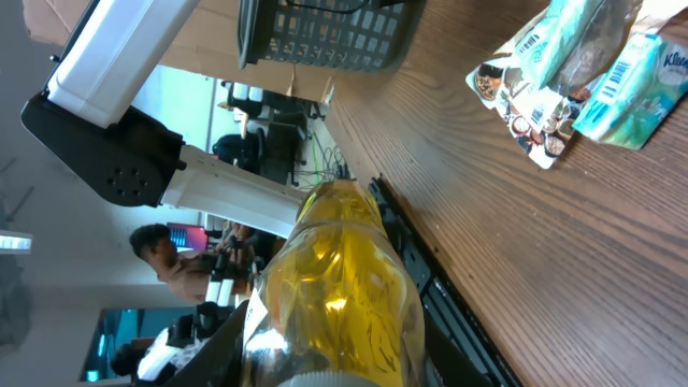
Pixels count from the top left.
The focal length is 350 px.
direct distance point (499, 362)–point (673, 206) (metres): 0.23
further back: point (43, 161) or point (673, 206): point (43, 161)
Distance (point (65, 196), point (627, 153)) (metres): 4.64
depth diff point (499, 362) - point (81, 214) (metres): -3.38
